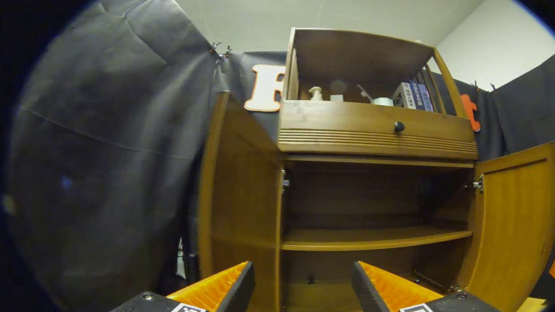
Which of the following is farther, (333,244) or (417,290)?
(333,244)

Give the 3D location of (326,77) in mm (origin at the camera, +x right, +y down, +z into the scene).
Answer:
(205, -405, 821)

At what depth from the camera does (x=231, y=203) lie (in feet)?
0.686

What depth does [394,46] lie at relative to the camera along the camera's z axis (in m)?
0.556

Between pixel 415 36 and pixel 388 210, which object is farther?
pixel 415 36

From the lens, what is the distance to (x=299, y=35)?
0.610 m

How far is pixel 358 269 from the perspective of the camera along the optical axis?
11.9 centimetres

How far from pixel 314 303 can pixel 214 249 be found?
1.806ft

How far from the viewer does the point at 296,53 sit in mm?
701

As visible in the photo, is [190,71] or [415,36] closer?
[190,71]

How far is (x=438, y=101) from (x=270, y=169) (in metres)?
0.661

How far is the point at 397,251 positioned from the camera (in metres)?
0.602

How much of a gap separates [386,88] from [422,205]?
587 mm

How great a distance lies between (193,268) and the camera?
2.010 feet

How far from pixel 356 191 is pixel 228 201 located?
1.970 ft

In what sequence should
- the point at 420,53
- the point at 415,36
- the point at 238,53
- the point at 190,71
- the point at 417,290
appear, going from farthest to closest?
1. the point at 415,36
2. the point at 238,53
3. the point at 190,71
4. the point at 420,53
5. the point at 417,290

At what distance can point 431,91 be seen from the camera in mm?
578

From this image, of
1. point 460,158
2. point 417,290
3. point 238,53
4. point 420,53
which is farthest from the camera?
point 238,53

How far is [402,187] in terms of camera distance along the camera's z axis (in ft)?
2.118

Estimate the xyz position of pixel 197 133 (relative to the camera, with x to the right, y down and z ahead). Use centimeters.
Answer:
(-30.2, -9.8, 71.9)

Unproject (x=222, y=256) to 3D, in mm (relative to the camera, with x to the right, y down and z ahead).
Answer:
(-59, 114, 176)

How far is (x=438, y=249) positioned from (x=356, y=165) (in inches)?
19.76

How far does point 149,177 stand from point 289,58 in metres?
0.574
